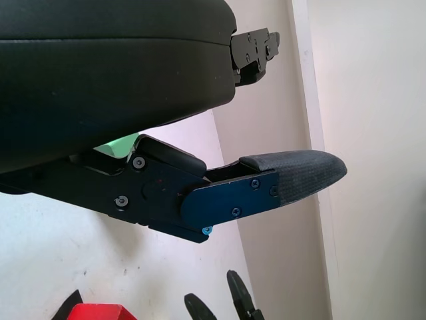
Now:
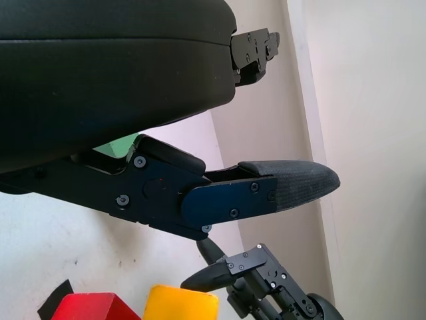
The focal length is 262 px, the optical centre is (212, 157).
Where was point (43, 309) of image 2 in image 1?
[55, 318]
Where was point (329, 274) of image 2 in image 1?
[326, 276]
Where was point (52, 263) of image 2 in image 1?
[64, 275]
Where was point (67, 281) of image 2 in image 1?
[77, 291]
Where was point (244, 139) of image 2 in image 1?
[246, 143]
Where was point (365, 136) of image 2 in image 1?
[366, 143]
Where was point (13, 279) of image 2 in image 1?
[29, 292]
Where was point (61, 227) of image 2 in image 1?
[71, 240]
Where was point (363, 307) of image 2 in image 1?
[358, 308]
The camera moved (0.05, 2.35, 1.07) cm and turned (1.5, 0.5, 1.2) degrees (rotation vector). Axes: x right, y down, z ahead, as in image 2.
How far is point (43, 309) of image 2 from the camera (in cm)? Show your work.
Same point in image 1: (55, 318)
Lens distortion: small
With the camera's turn undone = (55, 318) rotated by (-1.5, -0.5, -1.2) degrees = (53, 332)
Shift in y = 332 - 309 = 23 px
Pixels from centre = 332 - 157 = 175 px
Depth = (focal length * move down - pixels from centre * move ahead) / shift = (262 * 2.35 - 175 * 1.07) / 23 = (615.7 - 187.25) / 23 = 428.45 / 23 = 18.6 cm
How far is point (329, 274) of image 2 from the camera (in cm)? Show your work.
Same point in image 1: (326, 276)
Lens distortion: small
With the camera's turn undone = (326, 276) rotated by (-1.5, -0.5, -1.2) degrees = (327, 281)
Shift in y = 281 - 274 = 7 px, too small to triangulate
Depth by eye ≈ 62.3 cm
